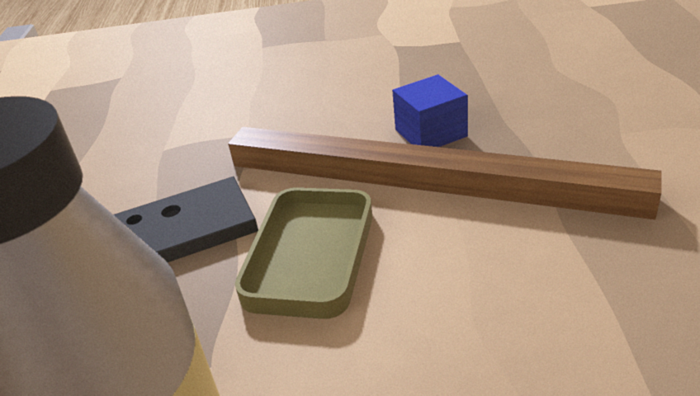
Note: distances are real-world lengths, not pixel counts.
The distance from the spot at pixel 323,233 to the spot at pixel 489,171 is 8 cm.
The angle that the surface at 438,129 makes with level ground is 90°.
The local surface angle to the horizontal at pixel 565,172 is 0°.
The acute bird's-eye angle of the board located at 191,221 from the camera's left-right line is 23°.
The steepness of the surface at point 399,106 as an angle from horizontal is 90°.
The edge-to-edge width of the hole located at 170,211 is 1 cm.
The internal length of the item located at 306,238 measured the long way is 7 cm.
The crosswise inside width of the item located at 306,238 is 4 cm.
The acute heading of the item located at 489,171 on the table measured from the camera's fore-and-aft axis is 65°.
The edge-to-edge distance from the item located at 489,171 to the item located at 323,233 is 2 cm.
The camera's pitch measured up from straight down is 53°.
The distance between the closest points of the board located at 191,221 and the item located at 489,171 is 2 cm.
